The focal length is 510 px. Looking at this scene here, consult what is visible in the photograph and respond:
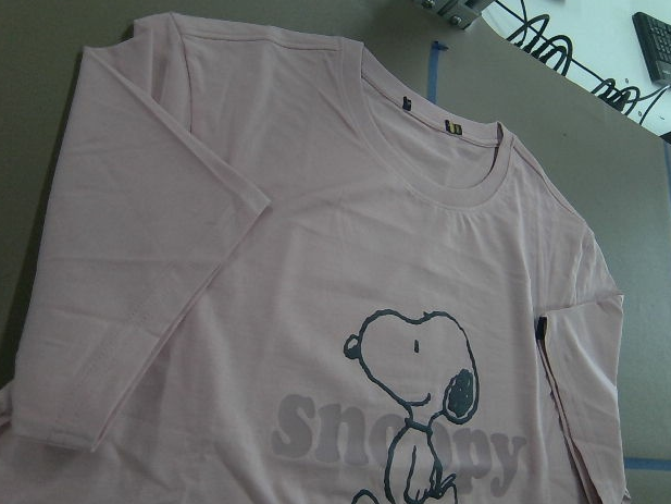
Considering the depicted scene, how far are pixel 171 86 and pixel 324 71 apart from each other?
0.395 feet

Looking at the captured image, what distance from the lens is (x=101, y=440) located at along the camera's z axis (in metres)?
0.247

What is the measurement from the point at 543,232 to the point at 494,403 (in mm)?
175

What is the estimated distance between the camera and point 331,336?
32.8 cm

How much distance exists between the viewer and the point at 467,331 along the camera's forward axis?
0.393 metres

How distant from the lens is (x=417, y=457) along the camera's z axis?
34.0cm

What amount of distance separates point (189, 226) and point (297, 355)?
0.101 meters

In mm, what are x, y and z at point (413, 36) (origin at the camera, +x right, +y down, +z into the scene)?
(69, -189, 445)

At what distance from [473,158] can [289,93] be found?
0.590 ft

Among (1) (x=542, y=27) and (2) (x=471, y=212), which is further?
(1) (x=542, y=27)

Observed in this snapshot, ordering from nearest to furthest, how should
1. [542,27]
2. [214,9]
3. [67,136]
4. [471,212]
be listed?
[67,136] → [214,9] → [471,212] → [542,27]

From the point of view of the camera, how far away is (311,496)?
29.5cm

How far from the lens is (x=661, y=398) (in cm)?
51.4

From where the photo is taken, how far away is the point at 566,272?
47.6 centimetres

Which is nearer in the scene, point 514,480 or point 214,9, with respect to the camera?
point 214,9

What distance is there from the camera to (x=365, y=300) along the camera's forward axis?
0.350m

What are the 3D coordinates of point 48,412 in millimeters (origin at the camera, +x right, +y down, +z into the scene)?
(-129, 72, 226)

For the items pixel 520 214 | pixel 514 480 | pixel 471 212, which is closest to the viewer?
pixel 514 480

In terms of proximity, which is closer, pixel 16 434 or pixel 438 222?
pixel 16 434

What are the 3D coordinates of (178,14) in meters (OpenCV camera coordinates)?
(-0.102, -0.154, 0.328)

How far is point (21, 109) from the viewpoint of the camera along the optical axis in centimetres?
26.5

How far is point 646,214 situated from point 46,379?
0.619 metres

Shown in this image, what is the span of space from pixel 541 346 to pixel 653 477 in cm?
18.8
